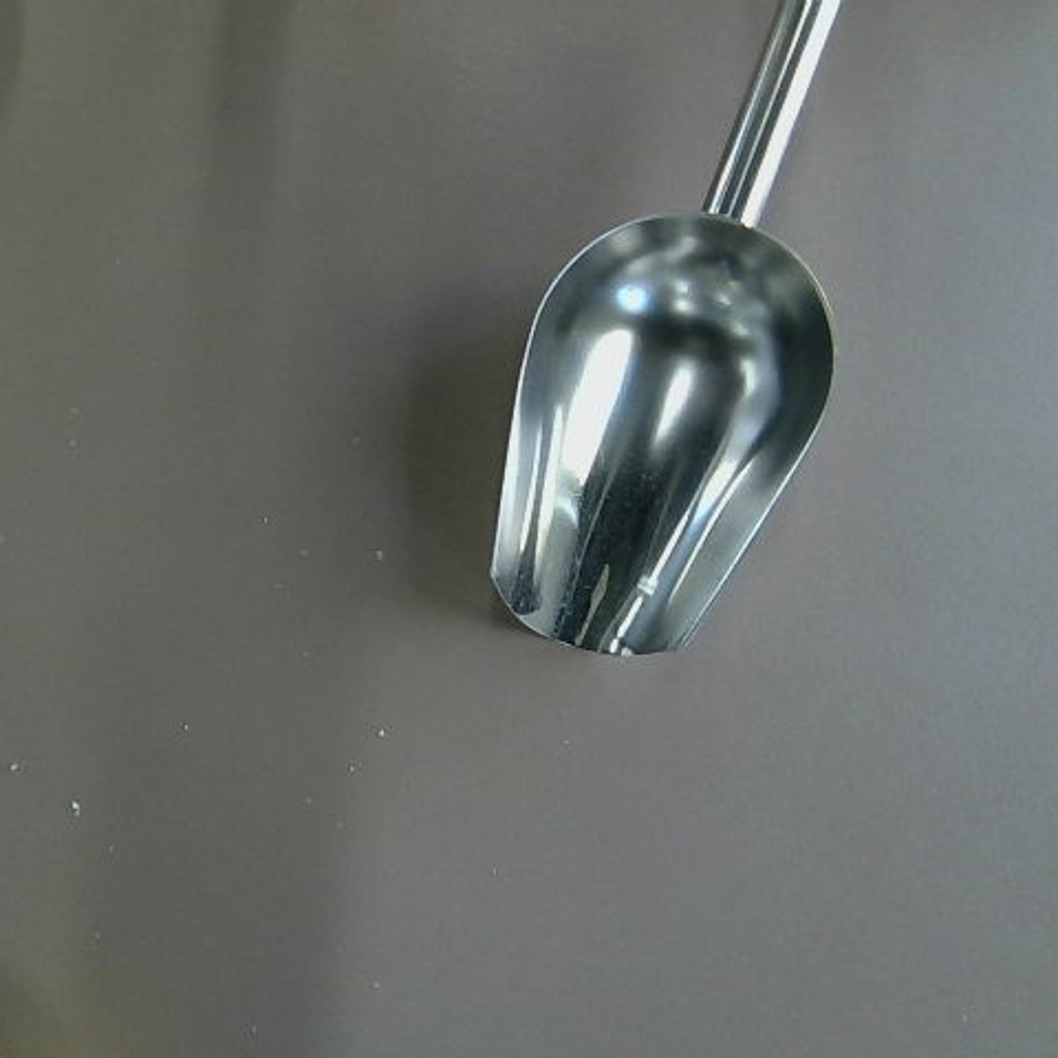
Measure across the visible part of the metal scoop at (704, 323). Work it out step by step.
Physical size ≈ 9.0 cm
Edges: (550, 290), (833, 351)
Size in the image = √((833 − 550)² + (351 − 290)²) = 289 px
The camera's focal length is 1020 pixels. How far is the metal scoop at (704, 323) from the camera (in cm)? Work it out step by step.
Depth = focal length × physical size ÷ size in the image = 1020 × 9.0 ÷ 289 = 31.8 cm
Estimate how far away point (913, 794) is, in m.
0.345
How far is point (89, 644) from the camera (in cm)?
36.8
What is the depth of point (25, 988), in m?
0.359
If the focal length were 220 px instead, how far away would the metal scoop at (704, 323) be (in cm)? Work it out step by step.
Depth = focal length × physical size ÷ size in the image = 220 × 9.0 ÷ 289 = 6.9 cm
